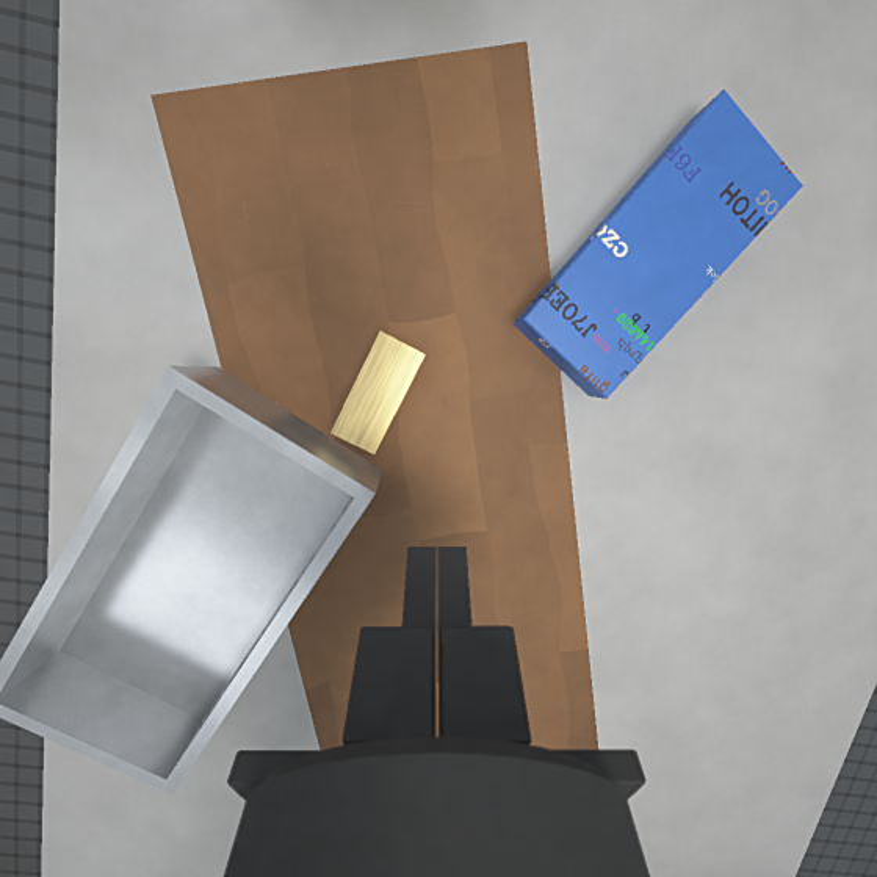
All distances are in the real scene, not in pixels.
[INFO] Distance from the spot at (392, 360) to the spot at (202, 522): 6.0in
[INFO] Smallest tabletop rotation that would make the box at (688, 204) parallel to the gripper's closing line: 49°
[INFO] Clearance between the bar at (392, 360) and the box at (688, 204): 2.2in
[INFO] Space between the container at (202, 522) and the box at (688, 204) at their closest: 4.7in
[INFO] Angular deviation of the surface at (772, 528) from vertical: 90°
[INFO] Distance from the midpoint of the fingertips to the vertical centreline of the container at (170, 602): 5.8in
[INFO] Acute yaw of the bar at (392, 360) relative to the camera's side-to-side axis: 62°
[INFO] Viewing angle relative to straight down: 11°
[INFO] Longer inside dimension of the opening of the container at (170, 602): 8.0in
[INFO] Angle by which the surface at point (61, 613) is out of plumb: 0°
